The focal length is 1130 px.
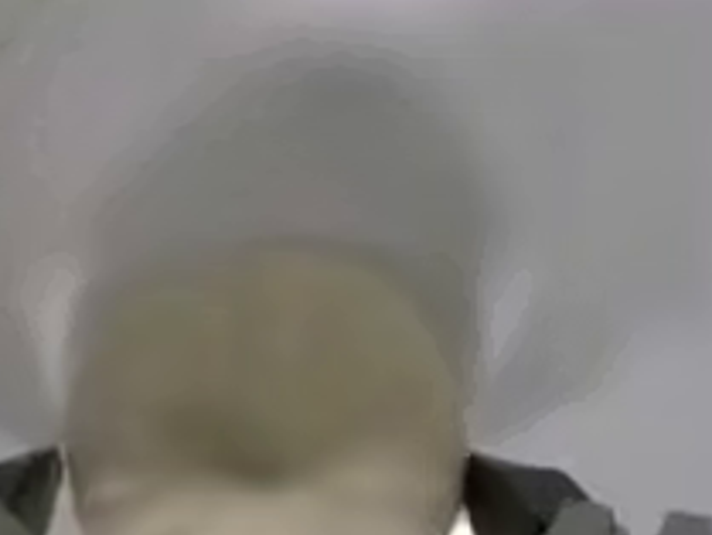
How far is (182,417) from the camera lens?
0.230 metres

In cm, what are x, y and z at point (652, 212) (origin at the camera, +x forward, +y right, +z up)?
(25.5, 6.3, 1.2)

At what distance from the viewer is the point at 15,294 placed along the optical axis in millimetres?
225

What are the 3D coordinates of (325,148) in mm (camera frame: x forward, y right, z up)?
(243, -7, 26)

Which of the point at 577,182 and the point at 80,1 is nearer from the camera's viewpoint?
the point at 80,1

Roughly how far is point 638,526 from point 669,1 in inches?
4.44

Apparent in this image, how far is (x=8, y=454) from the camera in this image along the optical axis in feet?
0.753

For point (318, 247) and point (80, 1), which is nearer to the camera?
point (80, 1)

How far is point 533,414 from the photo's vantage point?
9.99 inches

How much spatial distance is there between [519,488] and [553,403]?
0.041 meters

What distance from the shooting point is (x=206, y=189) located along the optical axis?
0.237 meters

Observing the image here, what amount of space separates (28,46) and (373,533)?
119 mm

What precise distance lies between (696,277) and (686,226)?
0.011 m

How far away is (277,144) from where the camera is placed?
0.788ft

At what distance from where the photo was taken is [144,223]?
0.768 ft

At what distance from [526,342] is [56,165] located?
0.354 feet

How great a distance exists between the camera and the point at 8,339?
0.743 ft

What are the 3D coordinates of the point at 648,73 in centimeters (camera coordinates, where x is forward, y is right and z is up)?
(25.2, 6.2, 4.2)

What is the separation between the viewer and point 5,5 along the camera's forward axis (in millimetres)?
247

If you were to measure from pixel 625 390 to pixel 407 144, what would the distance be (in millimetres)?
71
